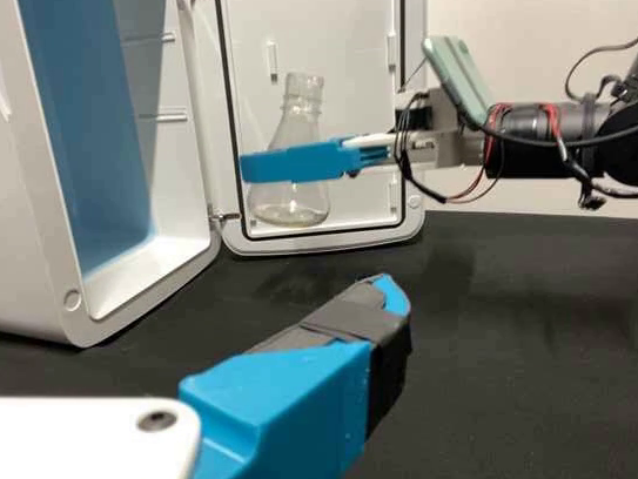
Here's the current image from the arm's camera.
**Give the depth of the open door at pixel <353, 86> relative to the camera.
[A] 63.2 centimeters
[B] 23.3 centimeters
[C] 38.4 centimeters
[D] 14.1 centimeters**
A

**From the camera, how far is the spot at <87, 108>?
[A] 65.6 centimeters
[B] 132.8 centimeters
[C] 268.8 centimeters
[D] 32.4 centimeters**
A

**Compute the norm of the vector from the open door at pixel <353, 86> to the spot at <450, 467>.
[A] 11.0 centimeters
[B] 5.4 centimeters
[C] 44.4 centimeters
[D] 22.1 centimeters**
C

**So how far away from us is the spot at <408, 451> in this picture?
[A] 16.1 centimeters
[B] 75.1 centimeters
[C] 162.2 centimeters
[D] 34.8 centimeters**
D

